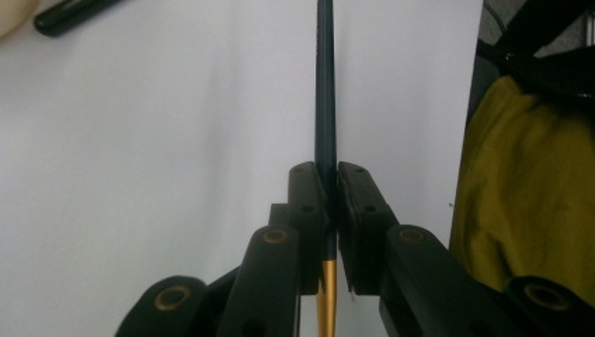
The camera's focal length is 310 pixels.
am i right that the yellow garment seen at (518, 204) is further from camera than the surface at (430, 13)
(yes/no) -> yes
Looking at this photo, is the surface at (10, 138) farther from the camera than the surface at (484, 176)? (yes/no) -> no
Work out how far the surface at (413, 209) is from the camera's viewpoint. A rough figure will do. -> ~18 cm
Quick check: how far is the yellow garment seen at (518, 204) from the surface at (54, 157)? A rough figure will do. -> ~33 cm
